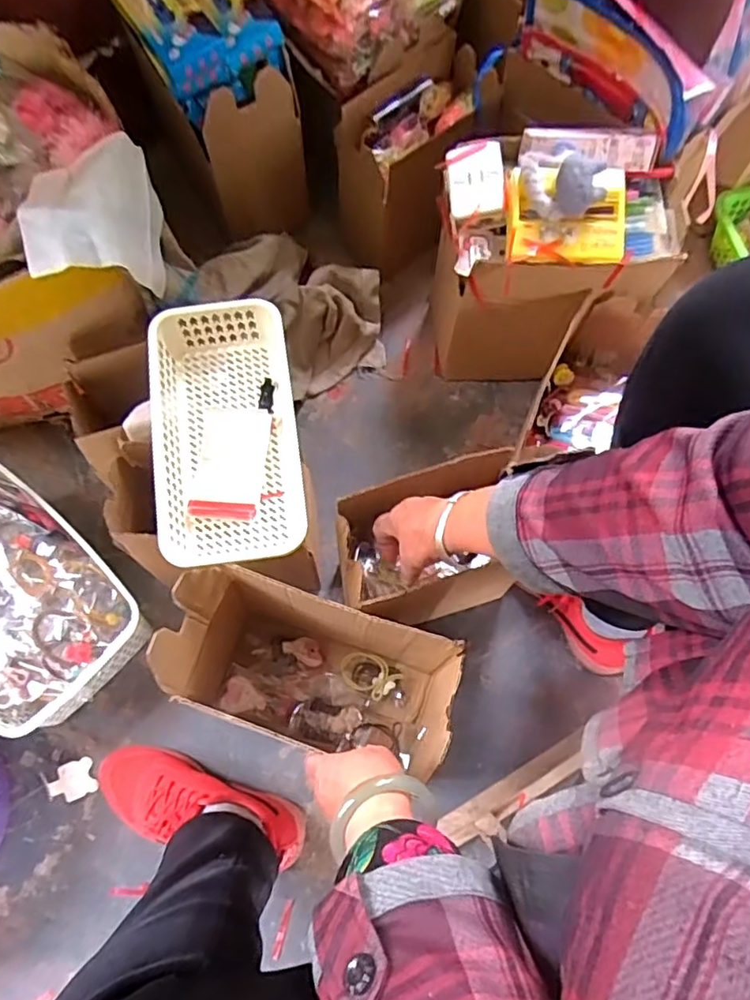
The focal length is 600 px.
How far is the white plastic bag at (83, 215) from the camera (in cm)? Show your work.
Edge pixels: (35, 178), (163, 297)
Actual size: about 17.5 cm
Size in pixels = sqrt((163 - 35)^2 + (297 - 178)^2) = 175 px
Depth = focal length * actual size / size in pixels = 600 * 17.5 / 175 = 60.0 cm
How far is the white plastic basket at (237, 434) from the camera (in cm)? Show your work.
Edge pixels: (210, 303), (236, 564)
Actual size: about 25.4 cm
Size in pixels = sqrt((236 - 210)^2 + (564 - 303)^2) = 262 px
Depth = focal length * actual size / size in pixels = 600 * 25.4 / 262 = 58.2 cm
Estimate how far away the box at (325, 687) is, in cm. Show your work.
Edge pixels: (152, 635), (450, 738)
Actual size: about 31.9 cm
Size in pixels = sqrt((450 - 152)^2 + (738 - 635)^2) = 315 px
Depth = focal length * actual size / size in pixels = 600 * 31.9 / 315 = 60.8 cm
